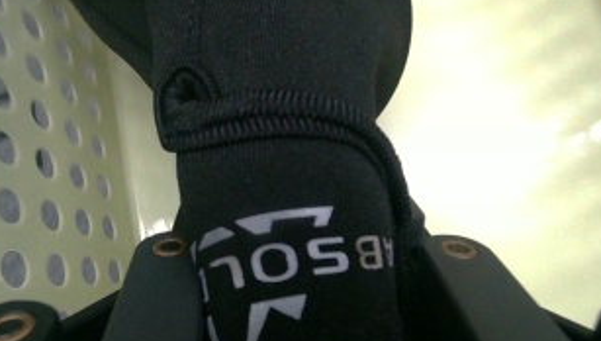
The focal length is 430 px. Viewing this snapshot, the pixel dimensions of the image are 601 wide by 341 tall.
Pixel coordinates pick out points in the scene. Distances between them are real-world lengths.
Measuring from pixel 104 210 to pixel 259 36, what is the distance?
0.101 meters

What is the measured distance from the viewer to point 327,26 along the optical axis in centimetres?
7.6

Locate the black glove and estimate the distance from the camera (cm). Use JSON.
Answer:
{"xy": [278, 185], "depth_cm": 6.6}

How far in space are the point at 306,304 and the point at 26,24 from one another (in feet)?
0.409

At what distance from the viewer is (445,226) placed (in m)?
0.154

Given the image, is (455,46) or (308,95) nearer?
(308,95)

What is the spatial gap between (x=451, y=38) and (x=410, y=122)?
0.124ft

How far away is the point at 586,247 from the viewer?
15.2cm

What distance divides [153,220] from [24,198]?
0.059 metres

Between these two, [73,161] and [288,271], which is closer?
[288,271]

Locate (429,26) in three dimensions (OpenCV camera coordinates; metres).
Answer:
(0.050, -0.056, 0.173)

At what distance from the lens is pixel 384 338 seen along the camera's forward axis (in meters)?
0.066

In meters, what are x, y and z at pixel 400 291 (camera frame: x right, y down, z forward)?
(0.018, 0.023, 0.080)

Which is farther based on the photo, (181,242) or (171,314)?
(181,242)

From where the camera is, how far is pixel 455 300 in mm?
68

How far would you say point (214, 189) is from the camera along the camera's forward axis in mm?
68

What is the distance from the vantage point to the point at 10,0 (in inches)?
4.75

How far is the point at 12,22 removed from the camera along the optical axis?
119 mm
